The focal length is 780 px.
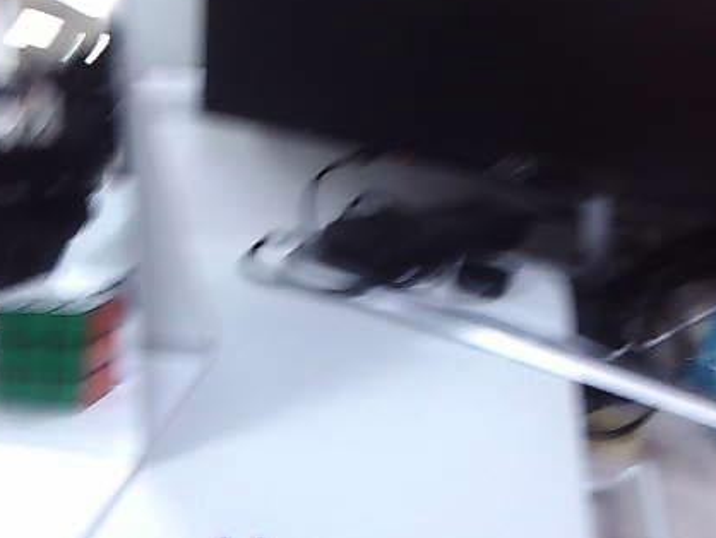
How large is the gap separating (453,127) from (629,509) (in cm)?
24.0

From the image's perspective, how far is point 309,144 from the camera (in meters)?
0.634

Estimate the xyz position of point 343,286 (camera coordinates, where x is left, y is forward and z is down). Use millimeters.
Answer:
(10, 511, 12)

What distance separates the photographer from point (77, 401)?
0.409 metres

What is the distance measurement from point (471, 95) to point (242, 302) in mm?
198

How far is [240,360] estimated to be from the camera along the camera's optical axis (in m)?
0.448

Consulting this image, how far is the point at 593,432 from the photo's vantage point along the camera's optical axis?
0.451 meters

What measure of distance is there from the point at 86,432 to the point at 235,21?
0.316 m

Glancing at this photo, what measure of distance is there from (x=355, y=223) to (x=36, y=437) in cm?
25.2

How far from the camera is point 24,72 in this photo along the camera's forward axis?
1.061ft

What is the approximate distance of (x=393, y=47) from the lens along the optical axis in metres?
0.495

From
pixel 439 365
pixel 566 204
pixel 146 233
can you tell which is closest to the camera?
pixel 146 233

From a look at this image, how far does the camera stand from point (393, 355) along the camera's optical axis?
1.481ft

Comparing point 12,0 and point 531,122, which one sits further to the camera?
point 531,122

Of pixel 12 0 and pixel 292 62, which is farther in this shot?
pixel 292 62

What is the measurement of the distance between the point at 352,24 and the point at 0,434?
0.323 m

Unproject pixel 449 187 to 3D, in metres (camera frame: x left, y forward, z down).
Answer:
(-0.072, 0.618, -0.064)

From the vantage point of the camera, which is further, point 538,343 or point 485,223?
point 485,223

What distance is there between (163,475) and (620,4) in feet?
1.085

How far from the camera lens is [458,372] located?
436 mm

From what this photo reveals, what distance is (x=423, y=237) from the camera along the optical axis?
53.4cm

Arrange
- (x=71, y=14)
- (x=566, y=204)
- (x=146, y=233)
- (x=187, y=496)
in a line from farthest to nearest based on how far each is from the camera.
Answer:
(x=566, y=204), (x=146, y=233), (x=187, y=496), (x=71, y=14)

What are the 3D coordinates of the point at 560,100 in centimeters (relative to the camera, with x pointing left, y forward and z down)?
(-11.5, 44.9, -9.6)
